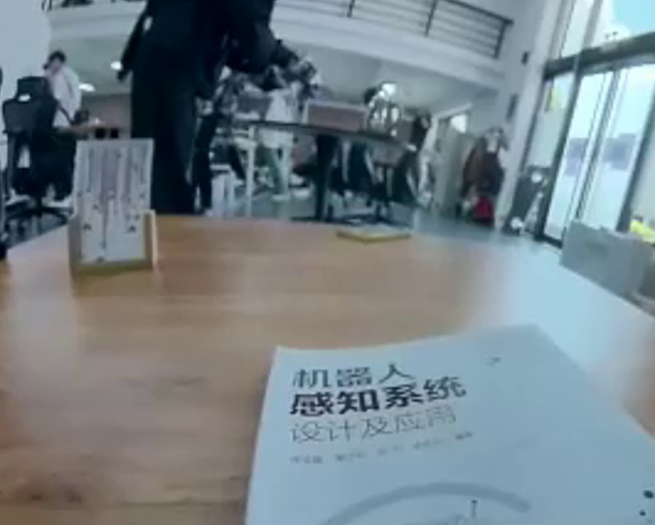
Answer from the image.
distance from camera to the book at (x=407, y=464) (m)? Estimated at 0.148 m.
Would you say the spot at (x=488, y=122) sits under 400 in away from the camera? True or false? True
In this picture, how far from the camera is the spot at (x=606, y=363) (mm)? Roughly 263 mm.
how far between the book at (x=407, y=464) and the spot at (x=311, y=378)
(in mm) Around 84 mm.
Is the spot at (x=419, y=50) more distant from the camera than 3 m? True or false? True
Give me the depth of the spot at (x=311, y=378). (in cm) Its depth is about 21.8 cm.
